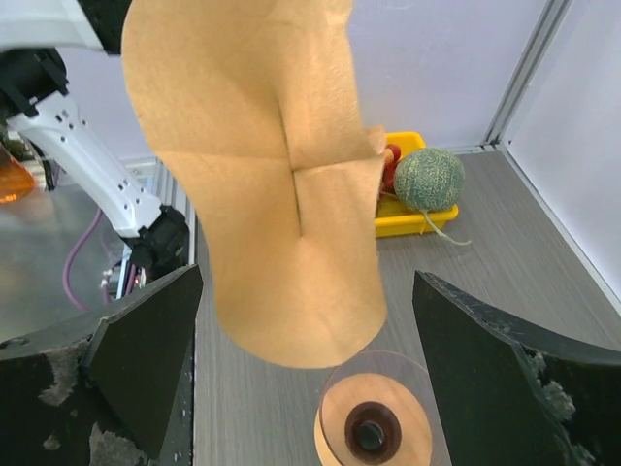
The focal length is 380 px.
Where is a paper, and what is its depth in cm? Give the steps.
Location: (243, 86)
Edges: (186, 192), (377, 153)
Apparent size = √((377 − 186)² + (192 − 153)²) = 195 px
Real size ≈ 5.5 cm
Depth = focal length × real size ÷ apparent size = 380 × 5.5 ÷ 195 = 10.7 cm
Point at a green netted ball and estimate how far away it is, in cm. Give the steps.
Location: (430, 177)
Edges: (394, 179), (464, 179)
Apparent size = 464 − 394 = 70 px
Real size ≈ 11.5 cm
Depth = focal length × real size ÷ apparent size = 380 × 11.5 ÷ 70 = 62.4 cm
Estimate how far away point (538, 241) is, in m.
0.732
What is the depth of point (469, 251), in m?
0.710
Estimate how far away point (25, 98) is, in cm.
40.2
